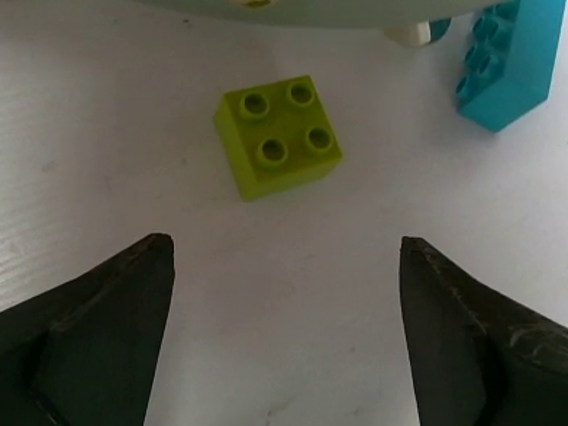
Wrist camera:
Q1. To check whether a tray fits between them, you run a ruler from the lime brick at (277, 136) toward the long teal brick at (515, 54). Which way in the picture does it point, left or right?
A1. right

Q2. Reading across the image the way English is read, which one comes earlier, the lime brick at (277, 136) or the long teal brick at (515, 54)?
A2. the lime brick

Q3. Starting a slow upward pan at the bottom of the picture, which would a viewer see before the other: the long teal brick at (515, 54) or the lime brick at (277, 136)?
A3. the lime brick

